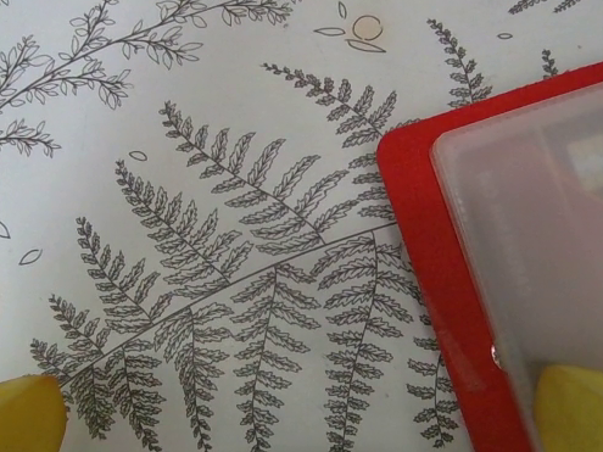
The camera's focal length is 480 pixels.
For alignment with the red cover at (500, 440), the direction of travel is right.
